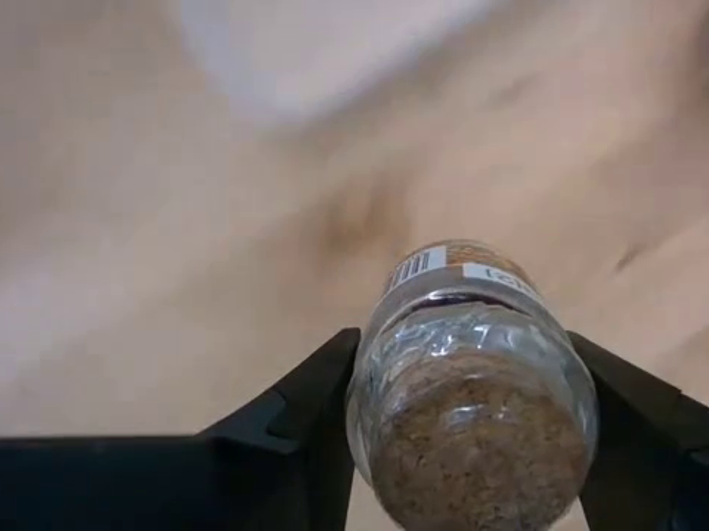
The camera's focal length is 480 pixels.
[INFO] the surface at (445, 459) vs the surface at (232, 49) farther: the surface at (232, 49)
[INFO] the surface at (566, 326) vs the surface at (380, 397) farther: the surface at (566, 326)
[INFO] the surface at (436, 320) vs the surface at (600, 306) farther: the surface at (600, 306)
